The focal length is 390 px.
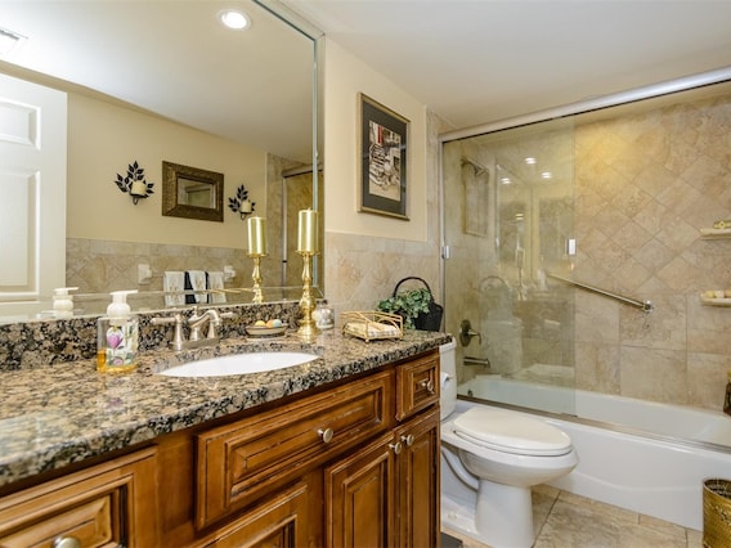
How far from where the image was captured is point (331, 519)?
35.9 inches

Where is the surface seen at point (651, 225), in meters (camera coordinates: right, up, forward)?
(1.86, 0.31, 2.56)

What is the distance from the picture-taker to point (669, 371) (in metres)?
2.50

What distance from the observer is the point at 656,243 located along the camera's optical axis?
8.37 ft

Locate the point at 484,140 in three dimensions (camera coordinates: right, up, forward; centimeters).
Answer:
(78, 87, 257)

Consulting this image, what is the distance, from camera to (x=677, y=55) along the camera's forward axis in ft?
6.28

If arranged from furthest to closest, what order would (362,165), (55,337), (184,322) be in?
(362,165), (184,322), (55,337)

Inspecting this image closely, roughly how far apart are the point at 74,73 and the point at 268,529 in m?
1.21

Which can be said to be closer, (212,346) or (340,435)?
(340,435)

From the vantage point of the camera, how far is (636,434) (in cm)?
198

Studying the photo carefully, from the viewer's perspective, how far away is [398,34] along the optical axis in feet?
5.68

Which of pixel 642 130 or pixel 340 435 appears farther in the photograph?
pixel 642 130

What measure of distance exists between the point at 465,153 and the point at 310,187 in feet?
4.53

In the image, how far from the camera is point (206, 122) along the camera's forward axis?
52.2 inches

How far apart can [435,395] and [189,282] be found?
2.95ft

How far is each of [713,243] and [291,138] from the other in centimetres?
255

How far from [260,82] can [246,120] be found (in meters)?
0.22

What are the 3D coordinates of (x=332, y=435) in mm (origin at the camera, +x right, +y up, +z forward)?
(-76, -374, 909)

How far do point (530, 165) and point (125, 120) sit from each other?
7.18ft

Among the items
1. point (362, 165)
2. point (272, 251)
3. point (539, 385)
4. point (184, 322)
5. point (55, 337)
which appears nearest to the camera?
point (55, 337)

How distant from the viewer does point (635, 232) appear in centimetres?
261

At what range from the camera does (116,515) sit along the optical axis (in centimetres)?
55

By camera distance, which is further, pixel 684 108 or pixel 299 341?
pixel 684 108
